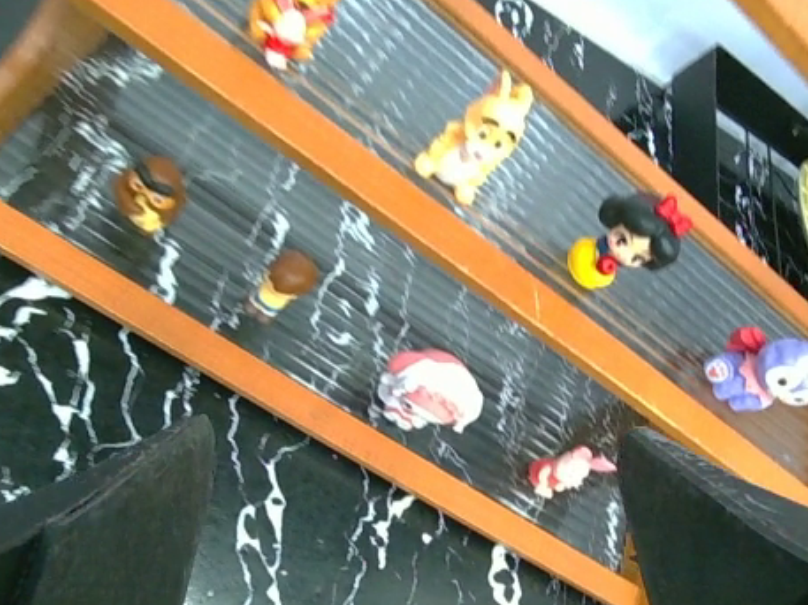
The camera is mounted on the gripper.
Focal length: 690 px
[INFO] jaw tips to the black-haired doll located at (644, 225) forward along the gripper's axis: 0.145 m.
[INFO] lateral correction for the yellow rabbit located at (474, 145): Right 0.019 m.
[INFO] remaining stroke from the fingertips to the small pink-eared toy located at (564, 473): 0.134 m.
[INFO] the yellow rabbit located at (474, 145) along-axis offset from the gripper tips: 0.156 m.
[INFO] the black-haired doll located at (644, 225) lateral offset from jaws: Right 0.092 m.
